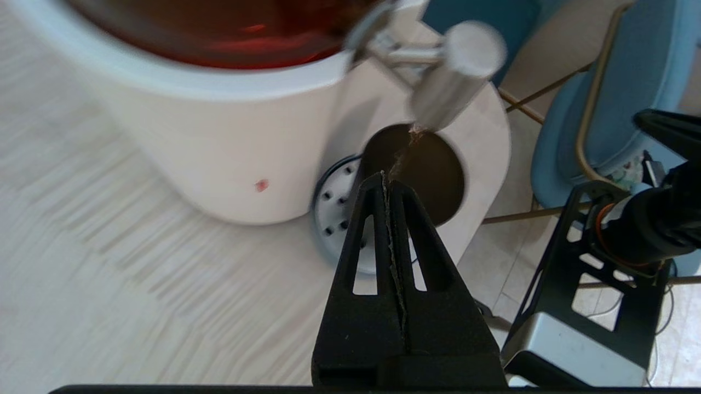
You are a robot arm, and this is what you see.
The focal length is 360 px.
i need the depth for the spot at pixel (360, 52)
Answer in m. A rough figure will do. 0.18
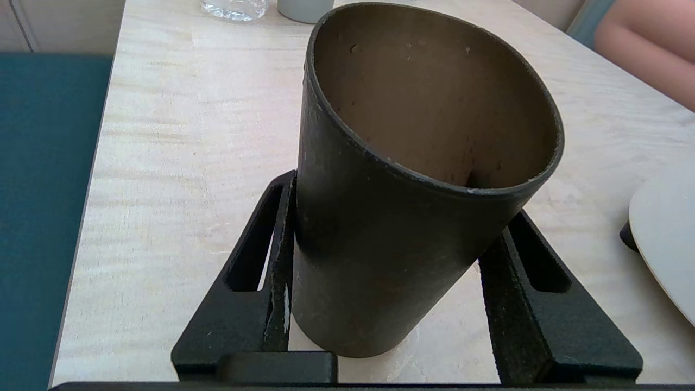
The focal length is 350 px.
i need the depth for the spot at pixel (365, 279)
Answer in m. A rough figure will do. 0.11
